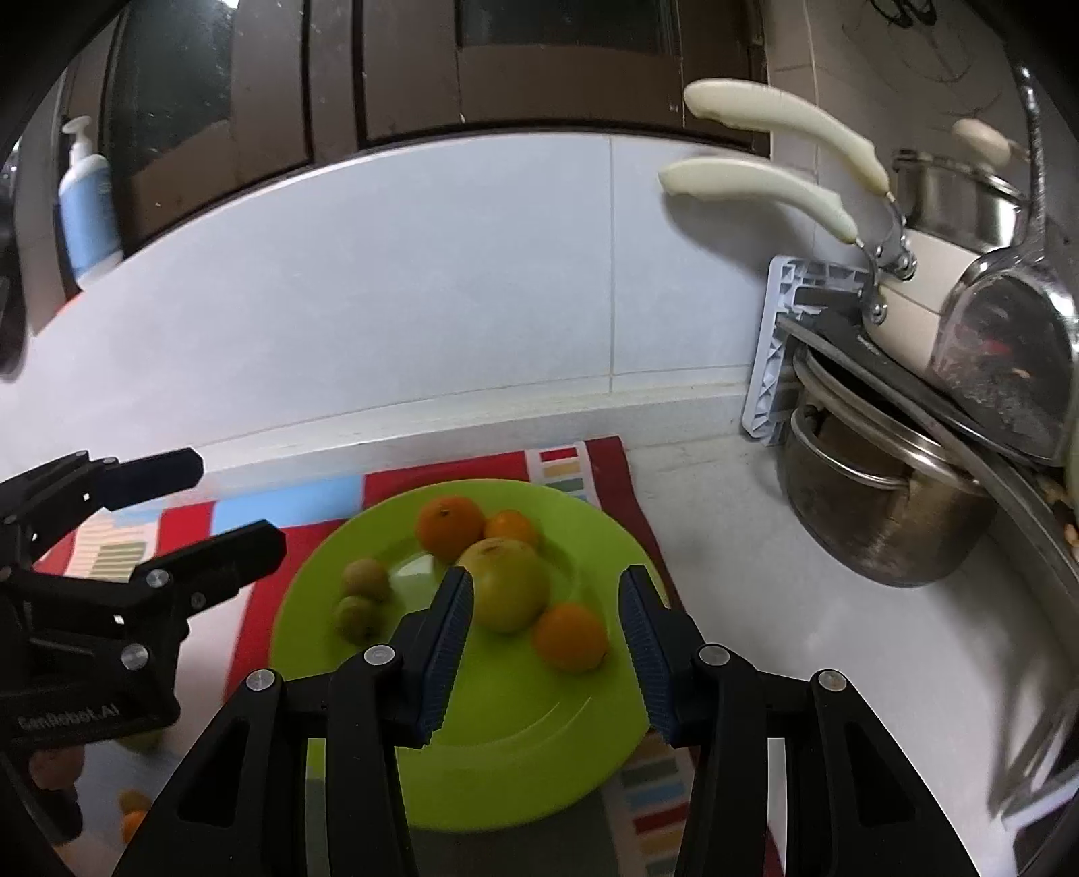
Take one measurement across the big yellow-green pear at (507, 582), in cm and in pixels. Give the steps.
Physical span ≈ 4.8 cm
Edge pixels: (495, 537), (520, 631)
Span in the image = √((520 − 495)² + (631 − 537)²) = 97 px
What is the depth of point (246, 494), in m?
0.29
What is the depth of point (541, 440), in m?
0.32
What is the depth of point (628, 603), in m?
0.11
